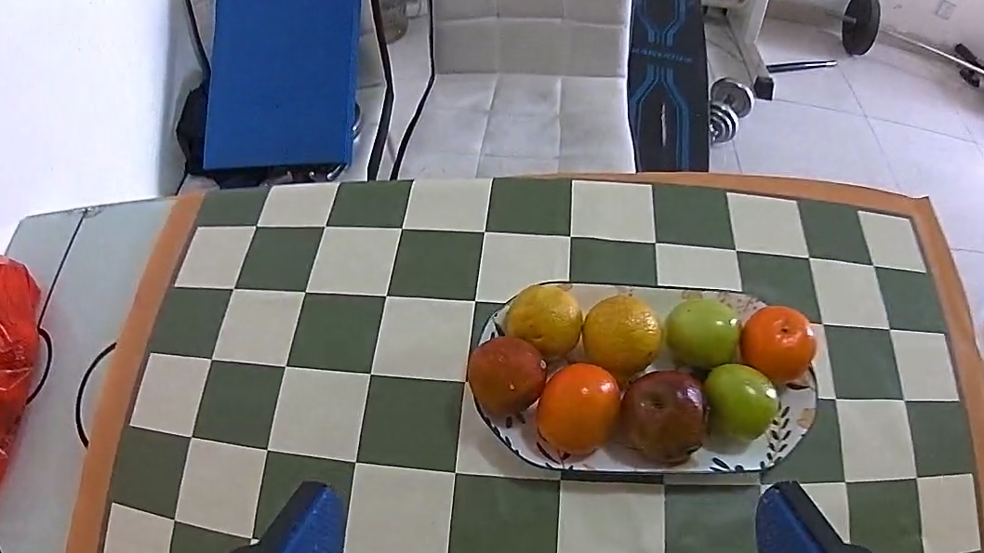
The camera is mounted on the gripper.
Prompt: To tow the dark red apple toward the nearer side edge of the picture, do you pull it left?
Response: no

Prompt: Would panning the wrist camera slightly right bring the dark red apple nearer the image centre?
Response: yes

